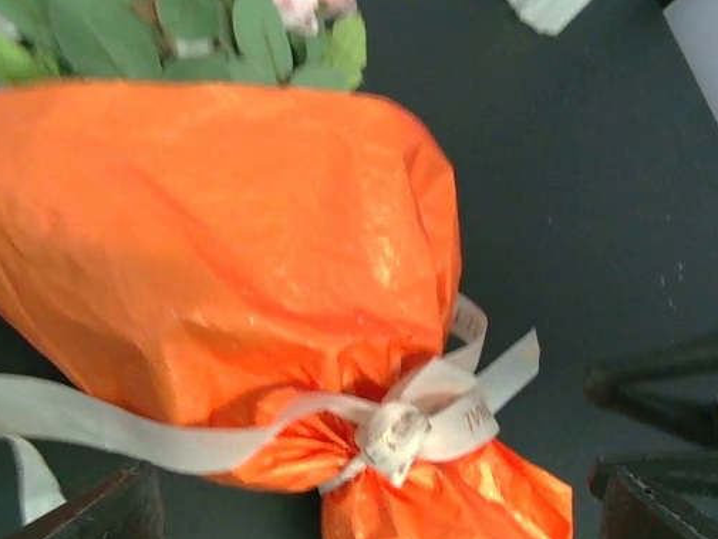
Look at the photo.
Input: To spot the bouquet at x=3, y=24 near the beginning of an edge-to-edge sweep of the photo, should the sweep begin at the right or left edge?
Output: Left
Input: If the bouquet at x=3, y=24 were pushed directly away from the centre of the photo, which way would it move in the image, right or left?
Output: Left
